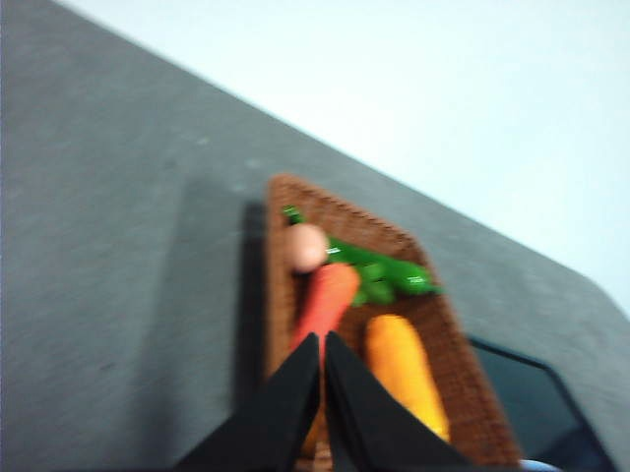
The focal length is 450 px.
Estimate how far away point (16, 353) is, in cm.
24.1
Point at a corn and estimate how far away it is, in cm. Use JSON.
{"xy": [406, 374], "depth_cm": 33.0}
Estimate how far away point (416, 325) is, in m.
0.43
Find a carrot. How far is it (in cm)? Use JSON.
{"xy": [325, 296], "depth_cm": 36.0}
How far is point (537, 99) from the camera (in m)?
0.80
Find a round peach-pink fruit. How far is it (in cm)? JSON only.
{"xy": [307, 247], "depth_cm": 39.8}
